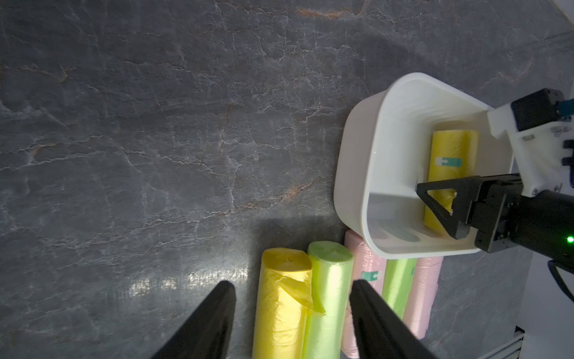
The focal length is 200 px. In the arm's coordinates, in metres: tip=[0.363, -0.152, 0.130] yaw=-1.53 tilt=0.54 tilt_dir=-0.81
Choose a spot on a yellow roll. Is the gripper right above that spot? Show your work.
Yellow roll: pixel (284, 294)
Going straight down, the gripper lands at: (240, 218)
Gap right in the picture ~ 0.028 m
Gap up in the picture ~ -0.057 m
Picture right, in the arm's axes = (cos(yaw), sin(yaw)) = (cos(-1.53), sin(-1.53)) = (0.041, -0.999)
Picture up, in the arm's axes = (-sin(yaw), cos(yaw)) = (0.999, 0.041)
Move = gap right * picture right + gap up * picture up = 0.028 * (0.041, -0.999) + (-0.057) * (0.999, 0.041) = (-0.056, -0.030) m
Target = tip + move = (0.363, -0.152) + (-0.056, -0.030) = (0.307, -0.182) m
Distance to move = sqrt((-0.056)**2 + (-0.030)**2) = 0.064 m
Lined up (within 0.02 m)? 0.064 >= 0.02, so no
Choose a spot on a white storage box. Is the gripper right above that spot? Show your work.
White storage box: pixel (393, 121)
Going straight down, the gripper lands at: (240, 218)
Gap right in the picture ~ 0.195 m
Gap up in the picture ~ 0.095 m
Picture right, in the arm's axes = (cos(yaw), sin(yaw)) = (cos(-1.53), sin(-1.53)) = (0.041, -0.999)
Picture up, in the arm's axes = (-sin(yaw), cos(yaw)) = (0.999, 0.041)
Move = gap right * picture right + gap up * picture up = 0.195 * (0.041, -0.999) + 0.095 * (0.999, 0.041) = (0.103, -0.191) m
Target = tip + move = (0.363, -0.152) + (0.103, -0.191) = (0.466, -0.343) m
Distance to move = sqrt(0.103**2 + (-0.191)**2) = 0.217 m
Lined up (within 0.02 m)? 0.217 >= 0.02, so no
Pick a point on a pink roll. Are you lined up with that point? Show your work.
Pink roll: pixel (369, 264)
Going straight down, the gripper lands at: (240, 218)
Gap right in the picture ~ 0.130 m
Gap up in the picture ~ -0.055 m
Picture right, in the arm's axes = (cos(yaw), sin(yaw)) = (cos(-1.53), sin(-1.53)) = (0.041, -0.999)
Picture up, in the arm's axes = (-sin(yaw), cos(yaw)) = (0.999, 0.041)
Move = gap right * picture right + gap up * picture up = 0.130 * (0.041, -0.999) + (-0.055) * (0.999, 0.041) = (-0.050, -0.132) m
Target = tip + move = (0.363, -0.152) + (-0.050, -0.132) = (0.313, -0.284) m
Distance to move = sqrt((-0.050)**2 + (-0.132)**2) = 0.141 m
Lined up (within 0.02 m)? 0.141 >= 0.02, so no
